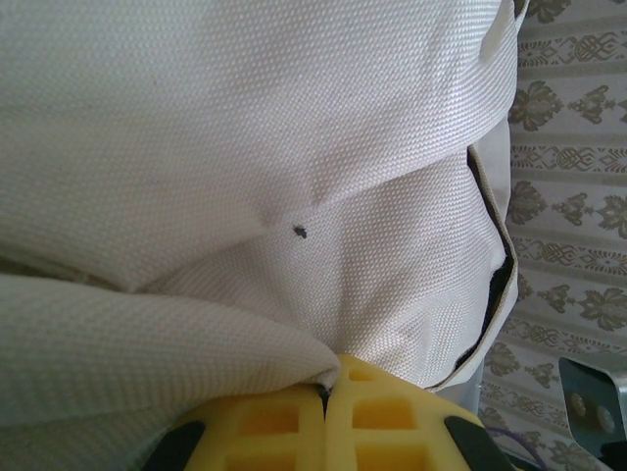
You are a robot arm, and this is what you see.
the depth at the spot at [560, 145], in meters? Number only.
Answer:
0.526
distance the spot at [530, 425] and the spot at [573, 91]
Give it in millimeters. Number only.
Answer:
547
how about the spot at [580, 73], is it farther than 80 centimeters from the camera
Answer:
nope
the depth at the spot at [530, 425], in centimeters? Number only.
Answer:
66.0
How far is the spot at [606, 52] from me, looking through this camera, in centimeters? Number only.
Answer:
47.3
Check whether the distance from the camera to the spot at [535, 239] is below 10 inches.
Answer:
nope
